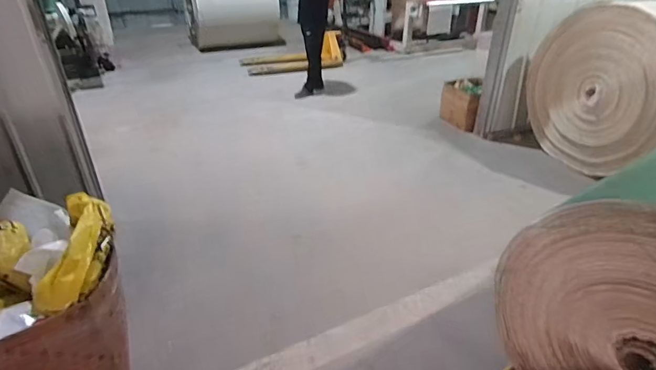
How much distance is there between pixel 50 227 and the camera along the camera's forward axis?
1.540 metres

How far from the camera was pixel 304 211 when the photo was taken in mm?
2366

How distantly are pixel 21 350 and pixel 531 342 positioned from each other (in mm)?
1606

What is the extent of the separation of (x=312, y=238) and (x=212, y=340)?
27.52 inches

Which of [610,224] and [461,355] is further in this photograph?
[461,355]

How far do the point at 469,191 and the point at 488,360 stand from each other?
1.142m

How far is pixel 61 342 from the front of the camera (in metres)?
1.262

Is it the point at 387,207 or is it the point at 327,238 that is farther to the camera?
the point at 387,207

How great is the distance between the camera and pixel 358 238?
2.228 meters

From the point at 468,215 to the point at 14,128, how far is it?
240.2 centimetres

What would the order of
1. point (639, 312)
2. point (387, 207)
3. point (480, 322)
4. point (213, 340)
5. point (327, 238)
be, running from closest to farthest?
point (639, 312)
point (213, 340)
point (480, 322)
point (327, 238)
point (387, 207)

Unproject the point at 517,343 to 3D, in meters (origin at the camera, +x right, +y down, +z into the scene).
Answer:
(0.640, 0.536, 1.366)

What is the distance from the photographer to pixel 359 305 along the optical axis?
180.8 centimetres

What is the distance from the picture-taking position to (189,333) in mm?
1695

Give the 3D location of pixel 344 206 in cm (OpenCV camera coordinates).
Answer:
(9.6, 13.0, 241.6)

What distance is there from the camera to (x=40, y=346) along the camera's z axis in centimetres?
124.9

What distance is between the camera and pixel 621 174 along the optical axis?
4.843 feet

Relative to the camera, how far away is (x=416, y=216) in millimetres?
2406

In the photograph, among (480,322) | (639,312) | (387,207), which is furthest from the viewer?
(387,207)

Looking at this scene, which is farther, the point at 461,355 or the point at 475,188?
the point at 475,188

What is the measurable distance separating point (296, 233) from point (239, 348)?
691 mm

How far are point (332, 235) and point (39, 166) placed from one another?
60.20 inches

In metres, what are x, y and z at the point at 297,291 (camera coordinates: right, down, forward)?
(-0.138, 0.486, 1.851)
